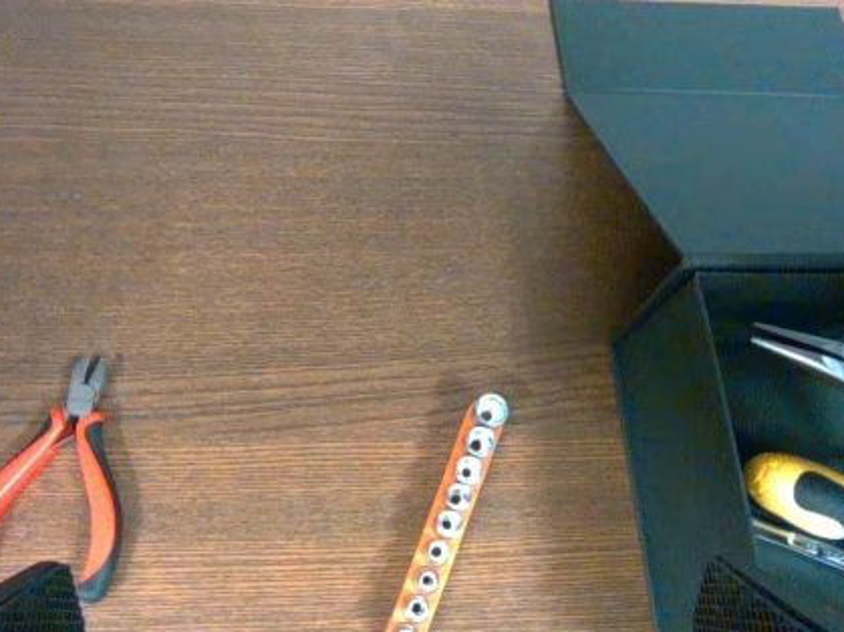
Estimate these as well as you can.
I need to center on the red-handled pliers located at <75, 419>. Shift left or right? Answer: left
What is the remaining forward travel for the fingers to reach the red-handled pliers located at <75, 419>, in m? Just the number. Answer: 0.183
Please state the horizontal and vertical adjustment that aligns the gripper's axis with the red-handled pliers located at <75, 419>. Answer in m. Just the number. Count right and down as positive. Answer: (-0.144, 0.081)
